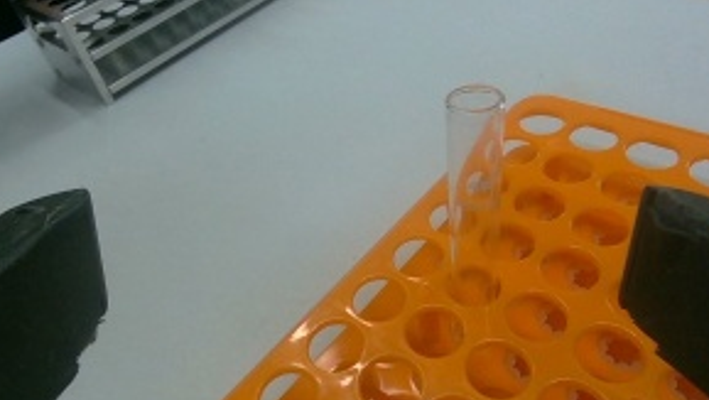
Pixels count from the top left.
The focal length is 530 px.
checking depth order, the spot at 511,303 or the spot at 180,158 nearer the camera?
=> spot at 511,303
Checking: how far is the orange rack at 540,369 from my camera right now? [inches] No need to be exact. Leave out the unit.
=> 6
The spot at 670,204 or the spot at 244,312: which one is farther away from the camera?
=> spot at 244,312
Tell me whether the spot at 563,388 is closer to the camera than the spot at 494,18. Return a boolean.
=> true
